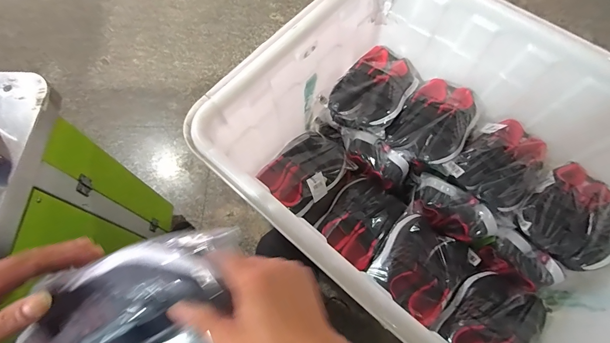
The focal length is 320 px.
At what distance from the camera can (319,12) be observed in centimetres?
76.1

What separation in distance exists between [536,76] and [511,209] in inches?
13.09

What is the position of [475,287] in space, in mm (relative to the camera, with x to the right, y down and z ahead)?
(427, 292, 808)

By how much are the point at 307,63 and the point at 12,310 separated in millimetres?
716

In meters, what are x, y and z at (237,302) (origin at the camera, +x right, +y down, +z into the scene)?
(-0.057, 0.110, 0.271)

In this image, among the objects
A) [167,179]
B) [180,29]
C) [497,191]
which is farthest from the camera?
[180,29]

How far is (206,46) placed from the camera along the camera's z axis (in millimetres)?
1570

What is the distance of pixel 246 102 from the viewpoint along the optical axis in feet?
2.321

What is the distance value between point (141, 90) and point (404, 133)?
1.213 metres

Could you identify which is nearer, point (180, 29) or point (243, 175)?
point (243, 175)

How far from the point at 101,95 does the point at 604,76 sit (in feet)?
5.809

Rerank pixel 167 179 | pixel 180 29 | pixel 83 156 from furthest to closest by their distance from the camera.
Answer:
pixel 180 29, pixel 167 179, pixel 83 156

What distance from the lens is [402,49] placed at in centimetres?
100.7

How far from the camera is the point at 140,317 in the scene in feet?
0.947

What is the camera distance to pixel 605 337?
0.628 m

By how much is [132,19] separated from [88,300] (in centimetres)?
181.3

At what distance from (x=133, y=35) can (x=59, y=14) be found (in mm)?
538

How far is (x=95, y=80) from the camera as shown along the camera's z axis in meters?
1.517

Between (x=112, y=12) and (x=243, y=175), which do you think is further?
(x=112, y=12)

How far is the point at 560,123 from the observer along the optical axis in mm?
840

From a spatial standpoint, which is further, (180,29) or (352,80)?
(180,29)

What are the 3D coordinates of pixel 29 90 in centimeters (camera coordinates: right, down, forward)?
(-49.7, -14.7, 58.1)

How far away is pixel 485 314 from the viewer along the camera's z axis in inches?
29.71
